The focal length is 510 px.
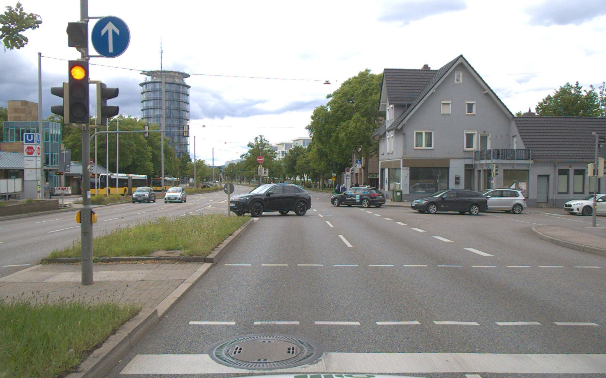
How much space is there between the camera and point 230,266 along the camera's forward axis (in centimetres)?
954

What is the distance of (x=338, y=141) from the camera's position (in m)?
60.8

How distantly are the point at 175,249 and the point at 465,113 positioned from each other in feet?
124

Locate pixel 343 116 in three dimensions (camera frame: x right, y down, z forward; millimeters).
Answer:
(4304, -7907, 61033)

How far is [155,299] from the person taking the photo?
661 cm

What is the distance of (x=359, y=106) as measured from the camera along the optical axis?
197ft

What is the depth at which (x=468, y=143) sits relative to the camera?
44.2 m

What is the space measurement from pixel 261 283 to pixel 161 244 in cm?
387

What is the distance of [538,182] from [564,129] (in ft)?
19.1

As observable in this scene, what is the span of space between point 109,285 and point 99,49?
11.0 ft

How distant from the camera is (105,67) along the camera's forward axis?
7575mm

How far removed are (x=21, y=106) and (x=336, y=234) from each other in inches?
2462

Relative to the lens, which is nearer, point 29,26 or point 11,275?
point 29,26

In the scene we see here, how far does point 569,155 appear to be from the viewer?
132 feet

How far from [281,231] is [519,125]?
32725 mm

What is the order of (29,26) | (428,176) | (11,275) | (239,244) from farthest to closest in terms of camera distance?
(428,176), (239,244), (11,275), (29,26)

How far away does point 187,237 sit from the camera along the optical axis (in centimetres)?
1165

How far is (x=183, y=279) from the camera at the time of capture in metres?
8.05

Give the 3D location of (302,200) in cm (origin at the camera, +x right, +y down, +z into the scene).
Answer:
(-27, 73, 2610)

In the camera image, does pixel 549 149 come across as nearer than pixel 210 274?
No

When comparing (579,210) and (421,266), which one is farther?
(579,210)

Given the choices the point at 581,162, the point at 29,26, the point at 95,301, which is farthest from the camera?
the point at 581,162

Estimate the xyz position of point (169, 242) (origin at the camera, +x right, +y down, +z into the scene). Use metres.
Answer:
(-3.05, 1.19, 11.26)
